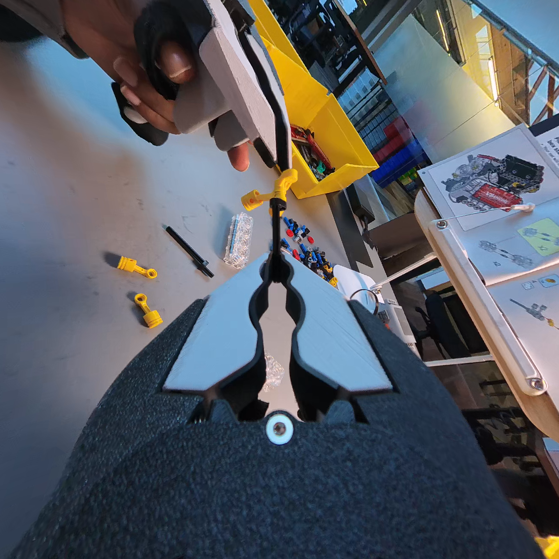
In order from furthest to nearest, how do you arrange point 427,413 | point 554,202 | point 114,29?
point 554,202
point 114,29
point 427,413

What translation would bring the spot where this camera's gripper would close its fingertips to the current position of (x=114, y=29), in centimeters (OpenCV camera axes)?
(-10.9, -15.0, 0.2)

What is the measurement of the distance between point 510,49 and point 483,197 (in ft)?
18.60

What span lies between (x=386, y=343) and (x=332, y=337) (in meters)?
0.02

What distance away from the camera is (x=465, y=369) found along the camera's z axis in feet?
10.71

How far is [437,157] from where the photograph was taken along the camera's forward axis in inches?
151.48

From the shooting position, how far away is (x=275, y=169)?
420mm

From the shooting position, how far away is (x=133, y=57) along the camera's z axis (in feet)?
0.54

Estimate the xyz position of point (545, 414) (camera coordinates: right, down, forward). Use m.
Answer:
(0.270, 0.137, 0.238)

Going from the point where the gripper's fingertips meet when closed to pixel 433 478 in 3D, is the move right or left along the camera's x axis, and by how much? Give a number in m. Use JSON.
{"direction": "right", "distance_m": 0.029}

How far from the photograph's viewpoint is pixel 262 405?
7.79 inches

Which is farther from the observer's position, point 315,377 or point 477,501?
point 315,377

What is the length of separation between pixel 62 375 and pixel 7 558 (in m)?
0.07

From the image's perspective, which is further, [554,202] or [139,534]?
[554,202]

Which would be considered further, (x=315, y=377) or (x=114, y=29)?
(x=114, y=29)

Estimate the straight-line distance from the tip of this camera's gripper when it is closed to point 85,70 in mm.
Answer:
277

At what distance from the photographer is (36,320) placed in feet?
0.43

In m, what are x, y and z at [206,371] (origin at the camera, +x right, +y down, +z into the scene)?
(-0.021, 0.027, 0.068)

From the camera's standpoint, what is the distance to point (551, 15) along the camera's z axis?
9.565 ft

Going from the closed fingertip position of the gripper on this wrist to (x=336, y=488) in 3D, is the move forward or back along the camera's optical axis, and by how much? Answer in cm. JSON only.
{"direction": "back", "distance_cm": 10.9}

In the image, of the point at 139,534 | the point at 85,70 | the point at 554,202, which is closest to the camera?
the point at 139,534

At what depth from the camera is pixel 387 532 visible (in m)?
0.04

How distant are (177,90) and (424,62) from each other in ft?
19.89

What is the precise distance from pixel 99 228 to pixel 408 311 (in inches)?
120.48

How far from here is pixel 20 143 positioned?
0.16 meters

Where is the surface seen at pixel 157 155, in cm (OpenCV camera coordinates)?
(-12.7, -12.9, 24.4)
